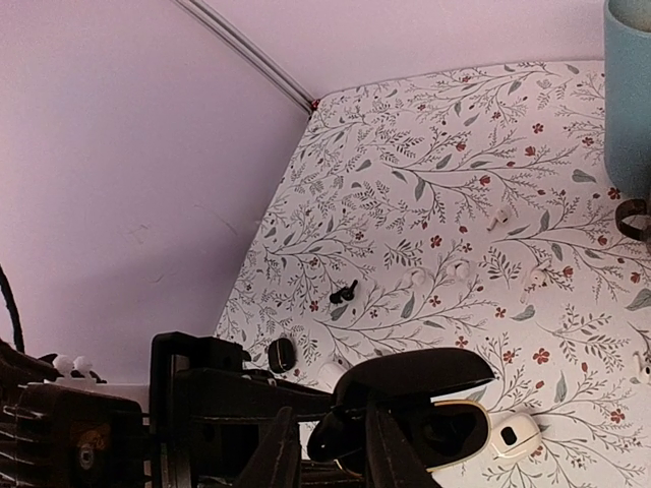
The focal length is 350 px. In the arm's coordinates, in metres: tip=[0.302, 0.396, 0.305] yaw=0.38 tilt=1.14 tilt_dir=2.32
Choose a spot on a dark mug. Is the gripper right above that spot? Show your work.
Dark mug: at (625, 212)
Going straight down, the gripper lands at: (338, 419)
Gap right in the picture: about 0.159 m
Gap up in the picture: about 0.132 m
Picture right, in the arm's axes = (cos(yaw), sin(yaw)) = (cos(0.38), sin(0.38)) = (0.929, 0.371)
Picture up, in the arm's axes = (-sin(yaw), cos(yaw)) = (-0.371, 0.929)
Move = gap right * picture right + gap up * picture up = 0.159 * (0.929, 0.371) + 0.132 * (-0.371, 0.929) = (0.099, 0.182) m
Goal = tip + move = (0.302, 0.396) + (0.099, 0.182) = (0.401, 0.578) m
Distance to move = sqrt(0.099^2 + 0.182^2) = 0.207 m
Lined up (within 0.02 m)? 0.207 >= 0.02, so no
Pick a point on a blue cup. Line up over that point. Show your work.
Blue cup: at (625, 168)
Going straight down, the gripper lands at: (338, 419)
Gap right in the picture: about 0.190 m
Gap up in the picture: about 0.186 m
Picture right, in the arm's axes = (cos(yaw), sin(yaw)) = (cos(0.38), sin(0.38)) = (0.929, 0.371)
Picture up, in the arm's axes = (-sin(yaw), cos(yaw)) = (-0.371, 0.929)
Move = gap right * picture right + gap up * picture up = 0.190 * (0.929, 0.371) + 0.186 * (-0.371, 0.929) = (0.108, 0.243) m
Goal = tip + move = (0.302, 0.396) + (0.108, 0.243) = (0.410, 0.639) m
Distance to move = sqrt(0.108^2 + 0.243^2) = 0.266 m
Lined up to begin with (within 0.02 m)? 0.266 >= 0.02, so no
